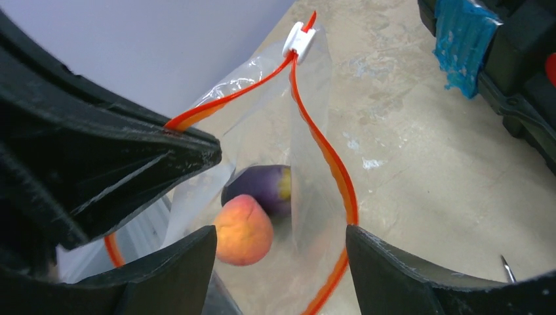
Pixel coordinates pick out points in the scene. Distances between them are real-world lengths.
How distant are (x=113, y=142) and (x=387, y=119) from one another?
0.320m

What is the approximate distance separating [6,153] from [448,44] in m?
0.294

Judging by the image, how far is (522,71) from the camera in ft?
0.604

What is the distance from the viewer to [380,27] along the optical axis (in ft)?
1.373

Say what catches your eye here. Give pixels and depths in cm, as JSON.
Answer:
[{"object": "purple eggplant", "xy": [262, 186], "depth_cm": 32.0}, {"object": "peach-coloured fruit", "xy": [244, 230], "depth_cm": 27.5}]

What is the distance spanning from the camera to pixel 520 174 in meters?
0.271

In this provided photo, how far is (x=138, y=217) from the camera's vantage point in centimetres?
52.5

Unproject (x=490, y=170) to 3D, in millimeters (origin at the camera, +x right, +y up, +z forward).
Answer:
(211, -9, 285)

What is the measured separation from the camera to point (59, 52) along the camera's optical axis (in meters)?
0.388

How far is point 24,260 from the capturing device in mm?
109

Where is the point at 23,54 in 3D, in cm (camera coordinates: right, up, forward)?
(-8.8, 3.6, 9.5)

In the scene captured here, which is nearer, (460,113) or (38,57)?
(38,57)

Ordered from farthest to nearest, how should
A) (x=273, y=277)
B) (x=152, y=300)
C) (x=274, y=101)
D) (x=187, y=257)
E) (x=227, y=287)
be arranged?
(x=274, y=101) → (x=227, y=287) → (x=273, y=277) → (x=187, y=257) → (x=152, y=300)

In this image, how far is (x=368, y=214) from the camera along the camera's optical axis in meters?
0.329

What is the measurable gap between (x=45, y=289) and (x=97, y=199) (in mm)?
102

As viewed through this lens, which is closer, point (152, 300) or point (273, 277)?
point (152, 300)

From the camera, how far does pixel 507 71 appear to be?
190 millimetres
